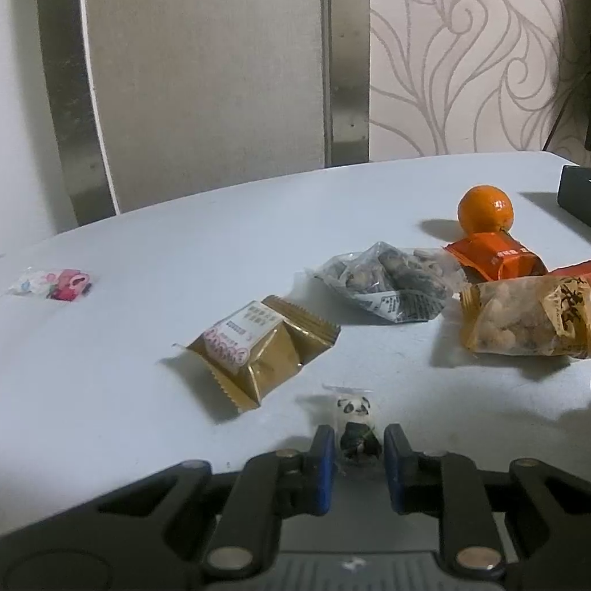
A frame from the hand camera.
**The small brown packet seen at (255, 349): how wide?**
4.1 centimetres

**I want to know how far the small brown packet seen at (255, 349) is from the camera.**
18.2 centimetres

